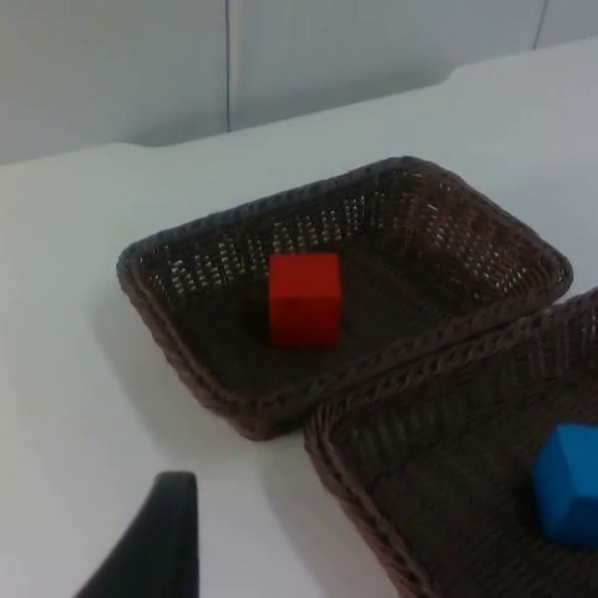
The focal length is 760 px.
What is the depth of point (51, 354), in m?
0.580
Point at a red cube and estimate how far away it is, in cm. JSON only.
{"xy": [304, 295], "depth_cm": 52.2}
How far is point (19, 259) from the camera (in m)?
0.665
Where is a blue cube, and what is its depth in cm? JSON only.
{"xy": [571, 484], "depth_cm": 42.1}
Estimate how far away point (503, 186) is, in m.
0.732
